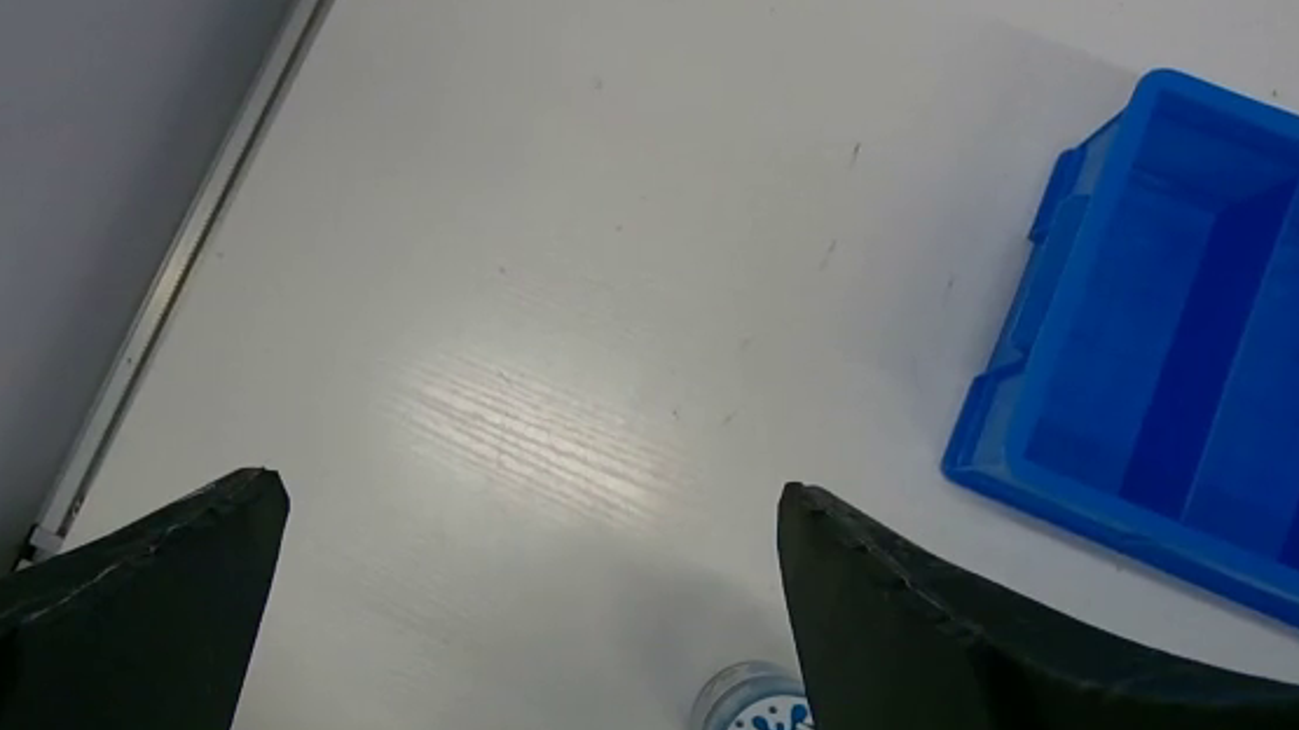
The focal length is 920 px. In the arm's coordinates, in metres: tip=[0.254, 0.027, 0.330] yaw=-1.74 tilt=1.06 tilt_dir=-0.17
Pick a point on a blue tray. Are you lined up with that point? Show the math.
Blue tray: pixel (1136, 415)
Where the gripper would land if it went straight down: (555, 539)
Gap right in the image ≈ 0.294 m
Gap up in the image ≈ 0.063 m
Image right, in the arm's axes = (cos(yaw), sin(yaw)) = (cos(-1.74), sin(-1.74)) = (-0.168, -0.986)
Image up, in the arm's axes = (-sin(yaw), cos(yaw)) = (0.986, -0.168)
Move = gap right × image right + gap up × image up = 0.294 × (-0.168, -0.986) + 0.063 × (0.986, -0.168) = (0.013, -0.300) m
New position = tip + move = (0.254, 0.027) + (0.013, -0.300) = (0.267, -0.273) m
Distance to move = √(0.013² + (-0.300)²) = 0.300 m
Lined up (within 0.02 m)? 0.300 ≥ 0.02, so no
